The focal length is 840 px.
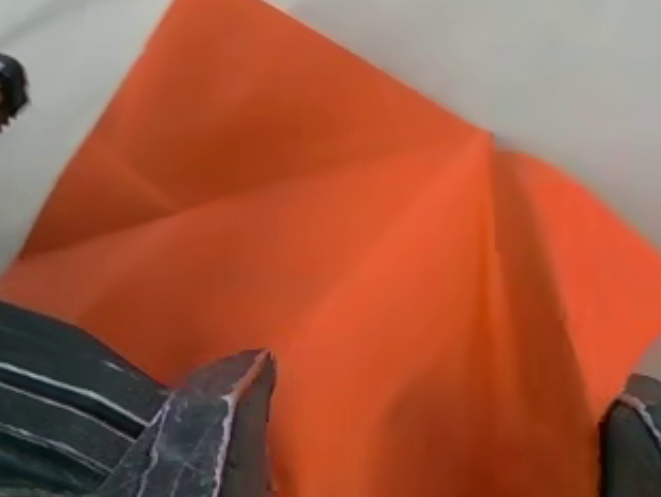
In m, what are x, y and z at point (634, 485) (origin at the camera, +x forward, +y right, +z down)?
(0.077, 0.029, 0.022)

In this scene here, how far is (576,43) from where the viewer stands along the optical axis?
0.147 metres

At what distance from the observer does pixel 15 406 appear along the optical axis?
0.117m

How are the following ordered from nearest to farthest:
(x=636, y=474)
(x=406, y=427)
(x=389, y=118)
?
(x=636, y=474) → (x=406, y=427) → (x=389, y=118)

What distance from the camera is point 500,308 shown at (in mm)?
113

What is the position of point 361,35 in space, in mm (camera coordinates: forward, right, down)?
(171, 6, -43)

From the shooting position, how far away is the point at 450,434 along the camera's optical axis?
0.349 feet

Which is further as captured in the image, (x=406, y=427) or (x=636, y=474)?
(x=406, y=427)

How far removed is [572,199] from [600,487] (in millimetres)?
55

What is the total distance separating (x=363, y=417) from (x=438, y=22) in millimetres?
85

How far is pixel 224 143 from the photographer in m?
0.163

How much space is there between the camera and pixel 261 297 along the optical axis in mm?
133

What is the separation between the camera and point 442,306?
12.0 cm

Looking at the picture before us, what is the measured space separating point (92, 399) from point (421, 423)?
0.151 feet

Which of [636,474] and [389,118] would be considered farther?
[389,118]

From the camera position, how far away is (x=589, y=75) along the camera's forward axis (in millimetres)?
142

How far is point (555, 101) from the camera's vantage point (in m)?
0.142

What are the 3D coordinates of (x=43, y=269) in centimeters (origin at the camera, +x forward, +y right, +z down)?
(17.0, -5.8, 0.4)

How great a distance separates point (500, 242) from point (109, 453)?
0.063 m

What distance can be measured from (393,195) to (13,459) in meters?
0.070

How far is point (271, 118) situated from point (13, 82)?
0.046m

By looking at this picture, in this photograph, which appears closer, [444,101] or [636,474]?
[636,474]

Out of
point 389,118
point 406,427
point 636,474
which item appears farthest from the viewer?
point 389,118
